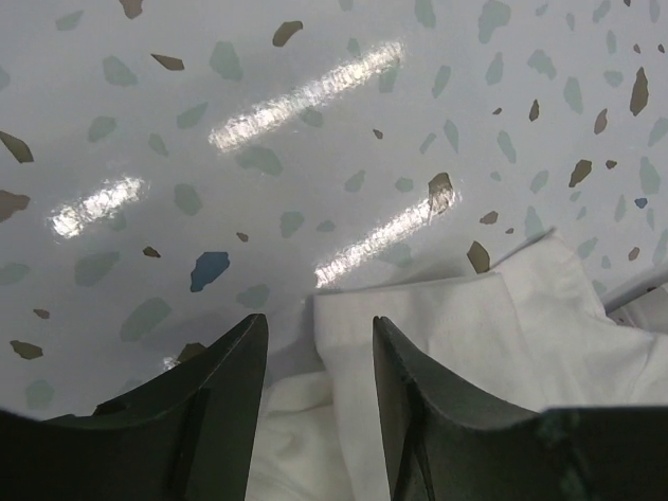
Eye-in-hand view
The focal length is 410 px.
Which one's further back, the point at 177,35 or the point at 309,310? Format: JSON
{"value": "point at 309,310"}
Compute the depth of the point at 339,85 in camera coordinates. [cm] No need to be exact. Format: JSON
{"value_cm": 17}
Checking: how far is the point at 238,303 from my camera right now, in cm? No need to be exact. Format: JSON
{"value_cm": 17}
Which is nearer in depth, the point at 5,322 or the point at 263,423? Format: JSON
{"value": "point at 5,322"}
Along the viewing direction, how far away is the point at 132,164, in cm? No need to be exact. Format: JSON
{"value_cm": 15}
